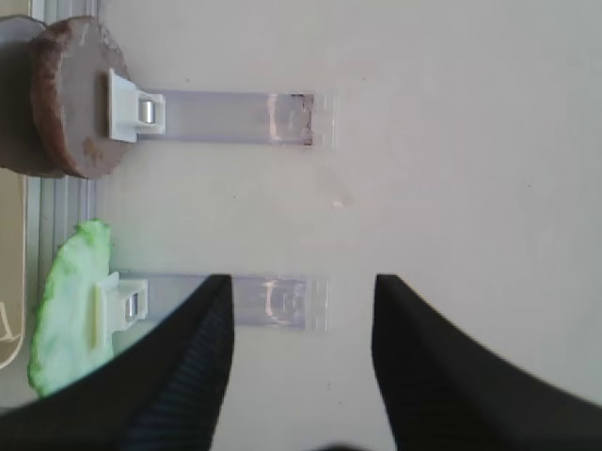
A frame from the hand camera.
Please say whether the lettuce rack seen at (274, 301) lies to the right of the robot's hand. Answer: no
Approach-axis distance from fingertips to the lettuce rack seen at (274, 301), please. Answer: It's 6.7 inches.
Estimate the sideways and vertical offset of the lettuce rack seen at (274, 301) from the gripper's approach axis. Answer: It's 0.8 inches left and 4.3 inches down.
